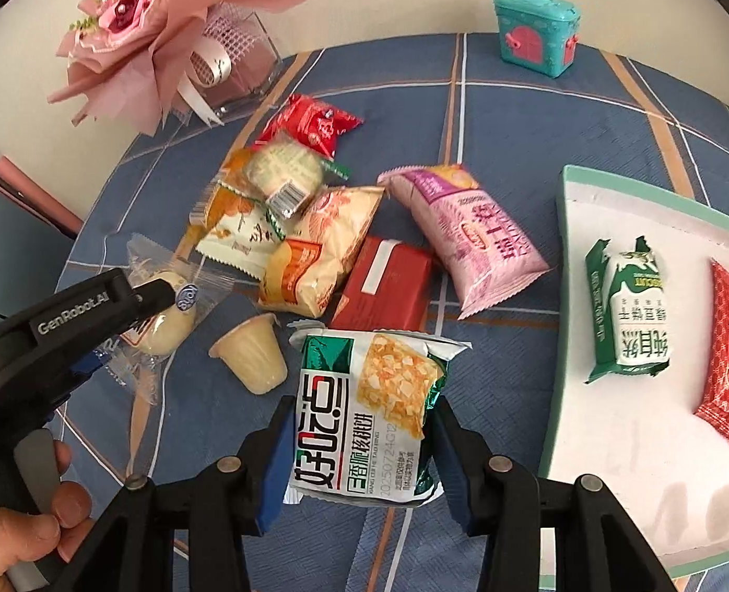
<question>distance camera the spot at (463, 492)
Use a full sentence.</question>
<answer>In camera coordinates, the spot at (463, 492) has a depth of 6.7 cm.</answer>
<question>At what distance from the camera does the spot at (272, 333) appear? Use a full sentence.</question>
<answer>From where the picture was taken, the spot at (272, 333) is about 18.1 cm away.</answer>
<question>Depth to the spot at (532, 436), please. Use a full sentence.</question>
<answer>By my estimate, the spot at (532, 436) is 13.6 cm from the camera.</answer>
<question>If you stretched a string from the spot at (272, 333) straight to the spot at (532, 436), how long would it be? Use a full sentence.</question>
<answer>Going straight from the spot at (272, 333) to the spot at (532, 436) covers 15.5 cm.</answer>
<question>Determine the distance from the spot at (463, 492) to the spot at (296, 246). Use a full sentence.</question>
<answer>Going straight from the spot at (463, 492) to the spot at (296, 246) covers 15.5 cm.</answer>
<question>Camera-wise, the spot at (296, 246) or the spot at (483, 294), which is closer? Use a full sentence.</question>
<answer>Between the spot at (296, 246) and the spot at (483, 294), the lens is nearest to the spot at (483, 294).</answer>
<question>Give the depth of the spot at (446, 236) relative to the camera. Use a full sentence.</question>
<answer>From the lens, the spot at (446, 236) is about 15.4 cm away.</answer>
